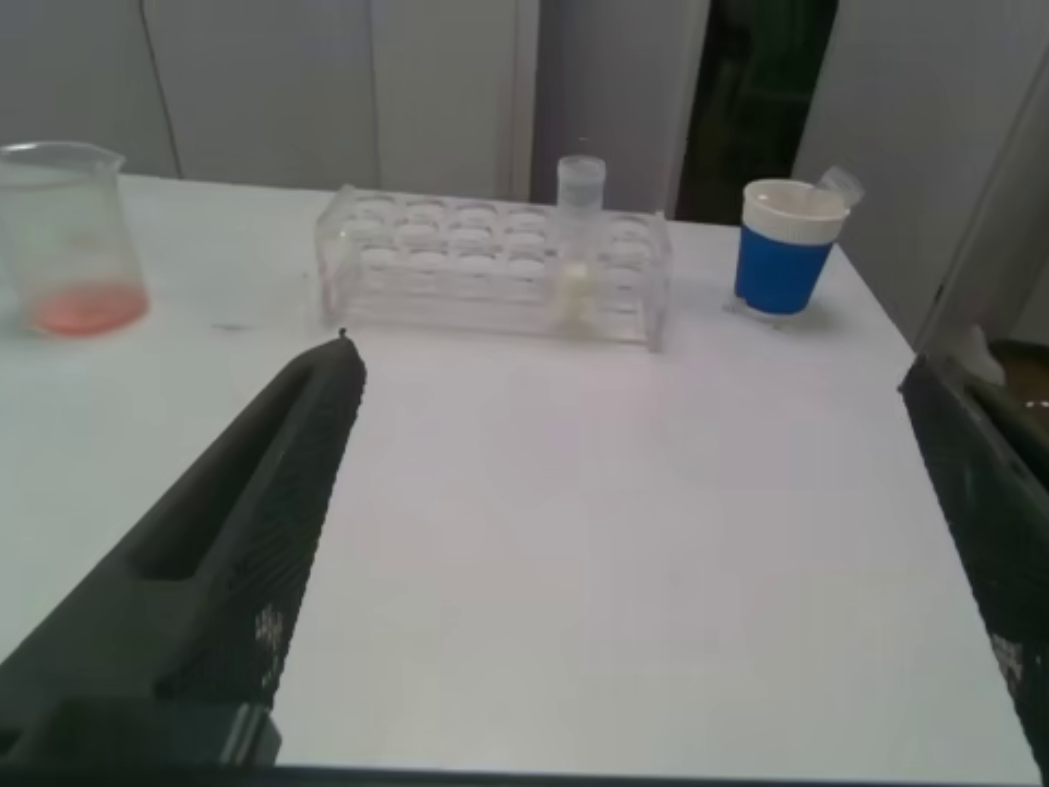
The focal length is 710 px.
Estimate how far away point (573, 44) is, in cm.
120.5
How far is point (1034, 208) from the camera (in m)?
1.60
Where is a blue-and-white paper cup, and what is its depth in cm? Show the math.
Pixel: (794, 210)
Edge pixels: (789, 313), (802, 182)
Apparent span = sqrt((802 - 789)**2 + (313 - 182)**2) = 132 px
True span ~ 10.1 cm
Distance from the camera = focal length * true span / apparent span = 710 * 10.1 / 132 = 54.3 cm
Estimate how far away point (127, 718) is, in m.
0.06
